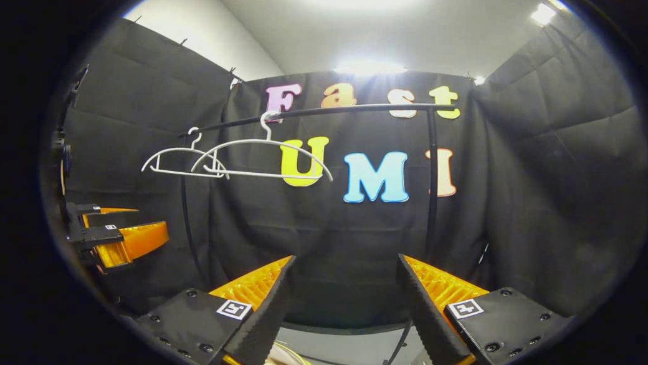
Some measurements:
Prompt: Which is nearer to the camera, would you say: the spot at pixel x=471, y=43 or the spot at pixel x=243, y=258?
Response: The spot at pixel x=243, y=258.

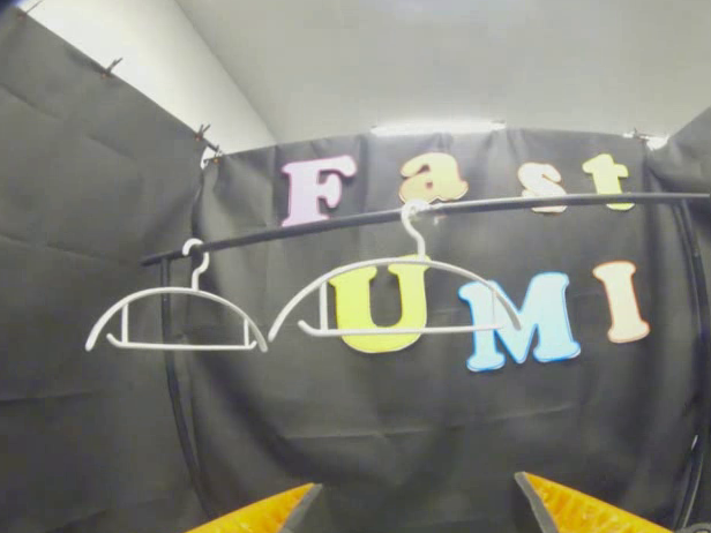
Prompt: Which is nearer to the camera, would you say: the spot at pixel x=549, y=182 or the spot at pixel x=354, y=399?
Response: The spot at pixel x=354, y=399.

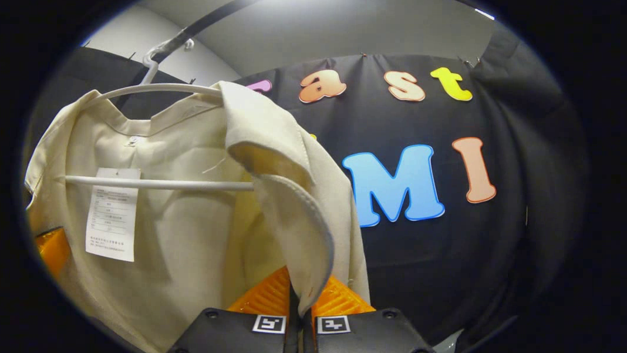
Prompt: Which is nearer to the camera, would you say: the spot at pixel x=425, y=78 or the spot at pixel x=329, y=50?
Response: The spot at pixel x=425, y=78.

